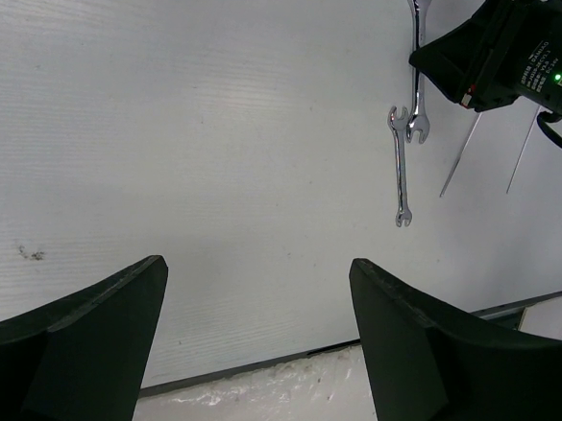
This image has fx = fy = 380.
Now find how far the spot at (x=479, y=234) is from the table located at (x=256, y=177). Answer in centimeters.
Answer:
It's about 34.5 cm.
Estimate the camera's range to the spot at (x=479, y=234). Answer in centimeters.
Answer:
It's about 50.9 cm away.
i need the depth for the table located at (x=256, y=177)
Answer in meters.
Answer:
I'd say 0.330 m.
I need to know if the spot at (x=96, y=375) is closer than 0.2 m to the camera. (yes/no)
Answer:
Yes
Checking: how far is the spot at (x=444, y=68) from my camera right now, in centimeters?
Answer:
Roughly 33.8 cm.
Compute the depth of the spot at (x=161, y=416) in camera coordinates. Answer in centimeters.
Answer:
Depth: 34.6 cm.
